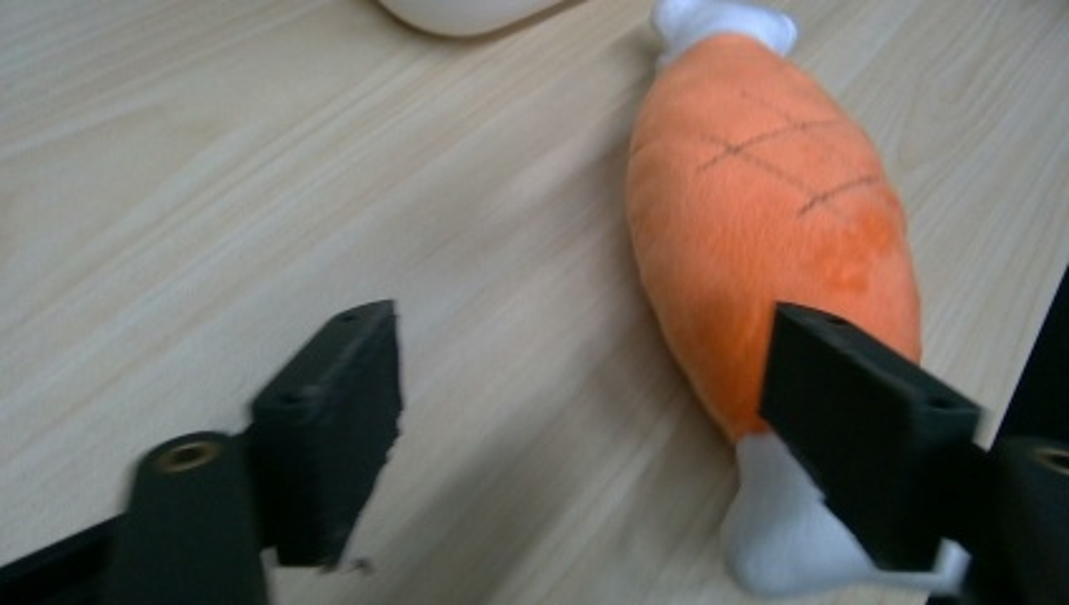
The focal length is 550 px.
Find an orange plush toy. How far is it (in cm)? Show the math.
Position in the image: (767, 215)
Edge pixels: (659, 321), (913, 277)
Size in pixels = sqrt((913 - 659)^2 + (321 - 277)^2) = 258 px
Physical size: about 5.9 cm
Distance = focal length * physical size / size in pixels = 550 * 5.9 / 258 = 12.6 cm
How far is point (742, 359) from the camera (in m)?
0.12
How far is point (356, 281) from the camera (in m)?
0.15
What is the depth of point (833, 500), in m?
0.08
